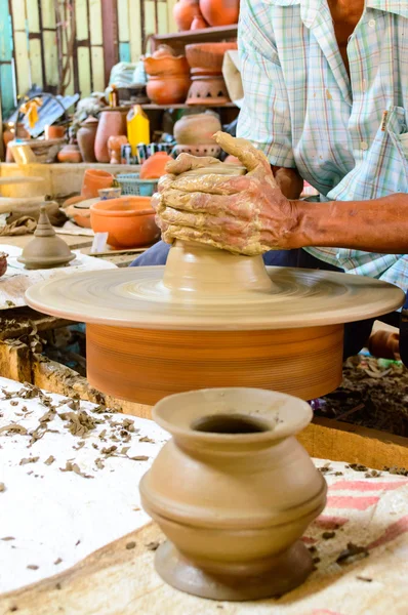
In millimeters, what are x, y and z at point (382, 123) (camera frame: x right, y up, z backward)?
(554, 570, -2254)

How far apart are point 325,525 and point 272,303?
577 millimetres

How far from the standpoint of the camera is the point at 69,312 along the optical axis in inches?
66.1

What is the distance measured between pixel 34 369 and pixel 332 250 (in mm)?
1099

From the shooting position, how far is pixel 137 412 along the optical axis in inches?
83.0

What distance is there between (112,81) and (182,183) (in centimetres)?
753

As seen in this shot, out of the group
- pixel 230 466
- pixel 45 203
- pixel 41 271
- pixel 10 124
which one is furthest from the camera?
pixel 10 124

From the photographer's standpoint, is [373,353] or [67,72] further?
[67,72]

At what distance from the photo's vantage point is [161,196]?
5.89ft

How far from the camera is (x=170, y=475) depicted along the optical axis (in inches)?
43.5

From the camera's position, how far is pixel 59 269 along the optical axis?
3.14m

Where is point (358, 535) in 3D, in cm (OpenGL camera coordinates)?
(27, -40, -128)

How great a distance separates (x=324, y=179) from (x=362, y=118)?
38 cm

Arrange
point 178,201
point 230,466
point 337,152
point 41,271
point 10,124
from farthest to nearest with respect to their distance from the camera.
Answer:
point 10,124
point 41,271
point 337,152
point 178,201
point 230,466

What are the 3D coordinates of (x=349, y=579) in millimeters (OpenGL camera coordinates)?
(227, -425, -1138)

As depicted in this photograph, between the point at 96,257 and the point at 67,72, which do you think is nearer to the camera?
the point at 96,257

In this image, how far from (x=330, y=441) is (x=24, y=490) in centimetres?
81

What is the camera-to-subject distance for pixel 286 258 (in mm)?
2619

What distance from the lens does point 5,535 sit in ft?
4.38

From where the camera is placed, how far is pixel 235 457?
1.05 metres

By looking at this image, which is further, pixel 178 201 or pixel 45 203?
pixel 45 203

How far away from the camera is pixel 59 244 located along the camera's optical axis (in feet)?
10.6

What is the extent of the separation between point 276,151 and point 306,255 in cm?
39
